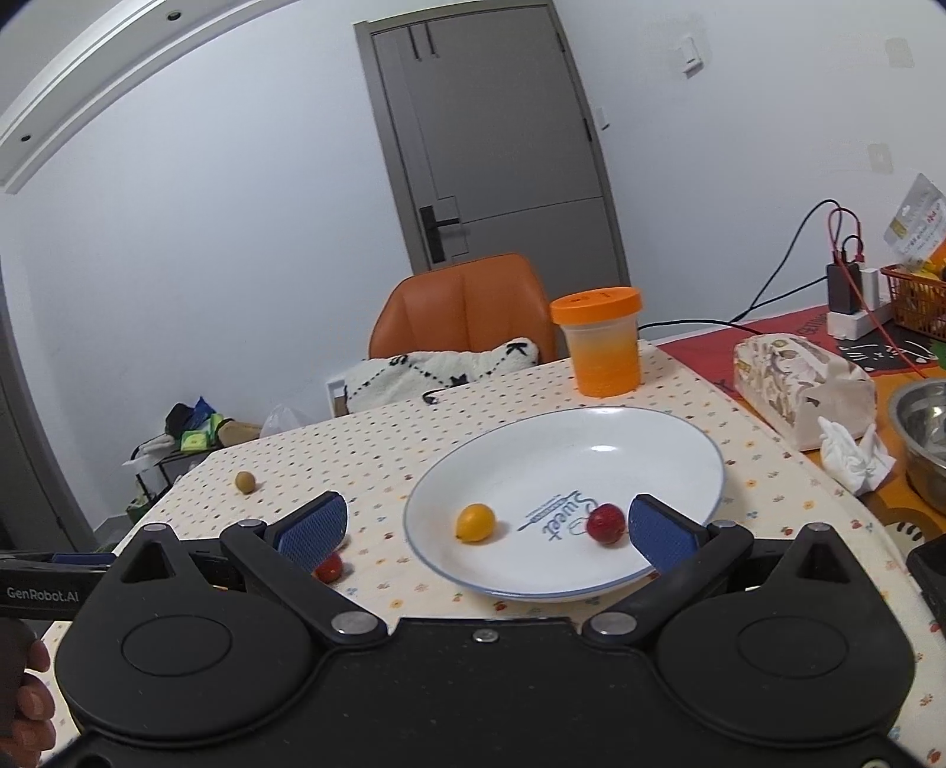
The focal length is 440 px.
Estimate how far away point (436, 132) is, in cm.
157.1
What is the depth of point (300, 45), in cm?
137.4
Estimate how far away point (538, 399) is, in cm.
51.6
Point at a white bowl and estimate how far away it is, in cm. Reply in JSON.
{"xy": [651, 438], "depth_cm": 31.2}
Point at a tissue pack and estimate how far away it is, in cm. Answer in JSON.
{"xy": [799, 387], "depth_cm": 26.2}
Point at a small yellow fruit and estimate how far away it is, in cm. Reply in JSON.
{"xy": [475, 521], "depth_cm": 27.8}
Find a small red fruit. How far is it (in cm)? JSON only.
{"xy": [605, 523], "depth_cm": 24.0}
